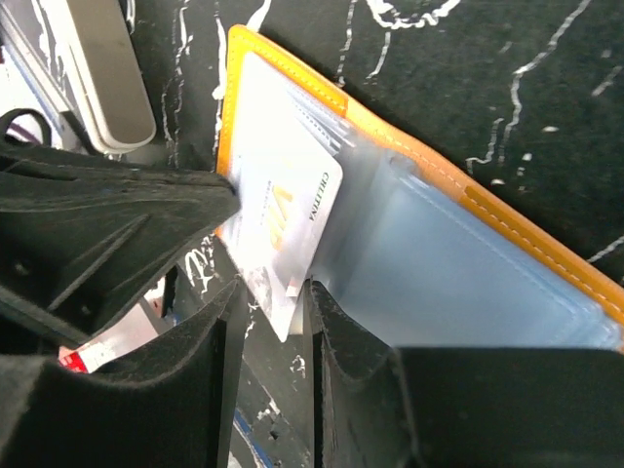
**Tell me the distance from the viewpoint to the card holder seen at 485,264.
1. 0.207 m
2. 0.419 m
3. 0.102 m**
3.

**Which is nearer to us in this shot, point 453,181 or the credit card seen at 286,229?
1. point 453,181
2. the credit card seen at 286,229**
1.

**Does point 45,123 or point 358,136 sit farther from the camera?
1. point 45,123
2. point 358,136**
1.

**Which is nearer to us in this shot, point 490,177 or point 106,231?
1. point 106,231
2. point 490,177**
2.

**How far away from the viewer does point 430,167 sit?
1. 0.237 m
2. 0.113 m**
2.

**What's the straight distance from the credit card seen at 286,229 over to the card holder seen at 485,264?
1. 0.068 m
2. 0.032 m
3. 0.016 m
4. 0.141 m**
1.

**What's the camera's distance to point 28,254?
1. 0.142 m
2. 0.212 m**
1.

